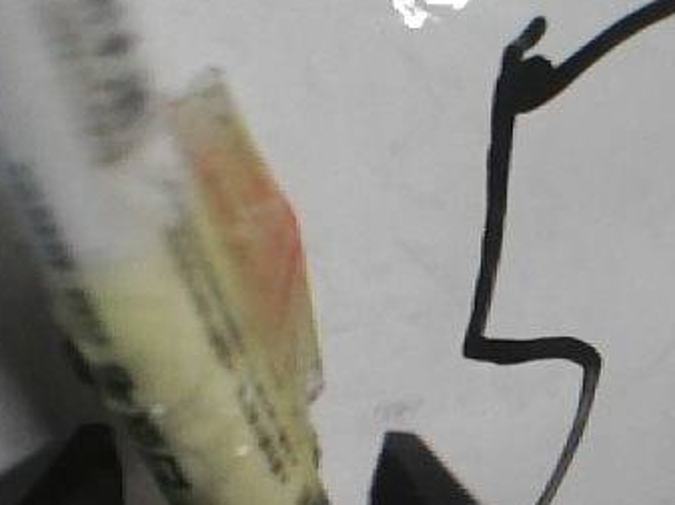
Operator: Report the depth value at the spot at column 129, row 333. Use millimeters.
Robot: about 85 millimeters
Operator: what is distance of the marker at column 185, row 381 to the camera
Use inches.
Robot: about 3.5 inches
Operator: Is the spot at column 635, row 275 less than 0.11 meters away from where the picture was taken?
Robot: no
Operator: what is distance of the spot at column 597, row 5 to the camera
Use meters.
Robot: about 0.140 meters
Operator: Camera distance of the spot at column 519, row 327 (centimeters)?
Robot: about 15.7 centimeters
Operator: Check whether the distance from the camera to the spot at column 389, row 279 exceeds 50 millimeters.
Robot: yes
